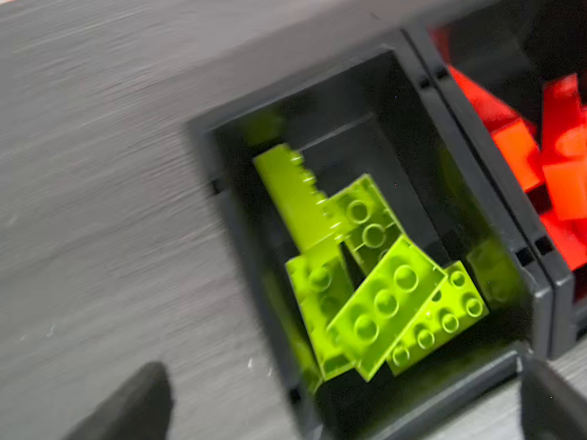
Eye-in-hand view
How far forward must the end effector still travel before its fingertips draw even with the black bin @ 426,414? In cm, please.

5.4 cm

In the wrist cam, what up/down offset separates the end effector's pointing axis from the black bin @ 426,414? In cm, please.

down by 9.5 cm

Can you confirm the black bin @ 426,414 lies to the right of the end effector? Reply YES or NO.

YES

